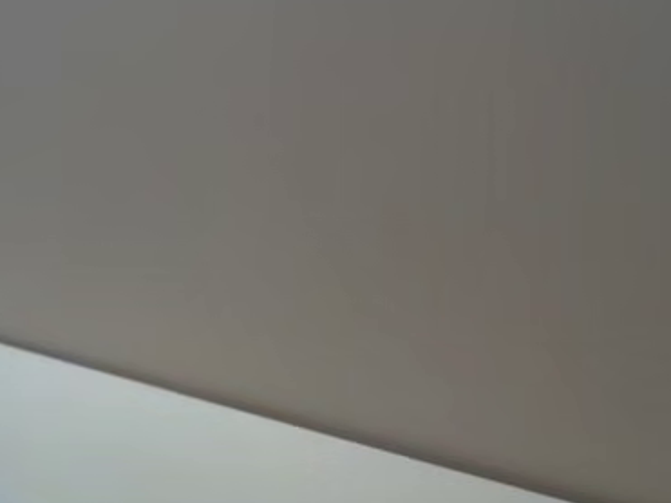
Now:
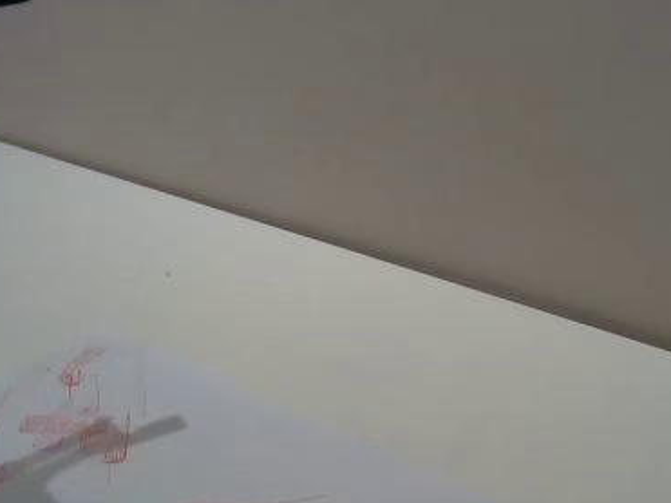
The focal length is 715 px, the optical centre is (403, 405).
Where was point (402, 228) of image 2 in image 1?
[185, 366]
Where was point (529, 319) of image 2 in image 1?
[289, 436]
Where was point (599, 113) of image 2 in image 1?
[320, 283]
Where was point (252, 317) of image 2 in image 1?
[52, 450]
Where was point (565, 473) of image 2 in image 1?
out of view
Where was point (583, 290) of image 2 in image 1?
[329, 411]
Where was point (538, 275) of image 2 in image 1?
[294, 401]
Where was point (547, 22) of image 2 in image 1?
[274, 220]
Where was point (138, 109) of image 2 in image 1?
out of view
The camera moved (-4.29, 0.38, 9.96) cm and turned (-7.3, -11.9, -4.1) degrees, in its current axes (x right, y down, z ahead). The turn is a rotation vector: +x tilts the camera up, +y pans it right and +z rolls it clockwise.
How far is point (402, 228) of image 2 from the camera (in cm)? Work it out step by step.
In image 1: (185, 366)
Lens distortion: small
Without the rotation = (185, 366) rotated by (7.3, 11.9, 4.1) degrees = (344, 267)
Shift in x = 344 − 402 = -58 px
Pixels from centre = 344 − 403 = -59 px
Depth = (focal length × move right − pixels from centre × move ahead) / shift = (715 × (-4.29) − (-59) × 9.96) / (-58) = (-3067.35 − (-587.64)) / (-58) = -2479.71 / (-58) = 42.8 cm
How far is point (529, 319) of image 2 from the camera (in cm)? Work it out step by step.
In image 1: (289, 436)
Lens distortion: small
Without the rotation = (289, 436) rotated by (7.3, 11.9, 4.1) degrees = (440, 342)
Shift in x = 440 − 529 = -89 px
Pixels from centre = 440 − 403 = 37 px
Depth = (focal length × move right − pixels from centre × move ahead) / shift = (715 × (-4.29) − 37 × 9.96) / (-89) = (-3067.35 − 368.52) / (-89) = -3435.87 / (-89) = 38.6 cm
